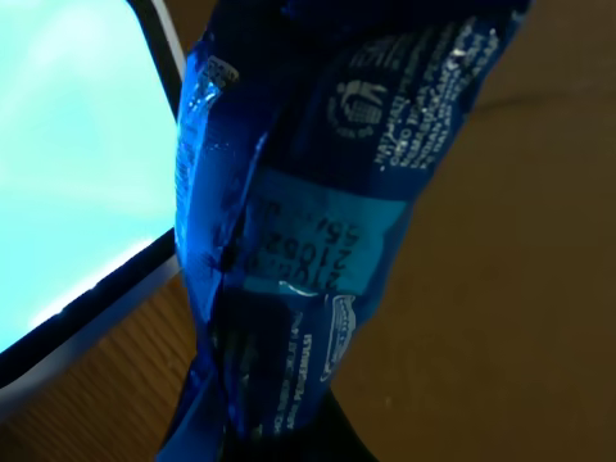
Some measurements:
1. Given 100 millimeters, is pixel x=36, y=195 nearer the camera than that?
yes
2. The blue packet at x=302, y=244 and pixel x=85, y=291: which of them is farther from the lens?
Looks like pixel x=85, y=291.
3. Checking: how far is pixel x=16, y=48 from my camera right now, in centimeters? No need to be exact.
Looks like 7 centimeters.
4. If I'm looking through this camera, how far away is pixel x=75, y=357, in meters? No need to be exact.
Around 0.08 meters.
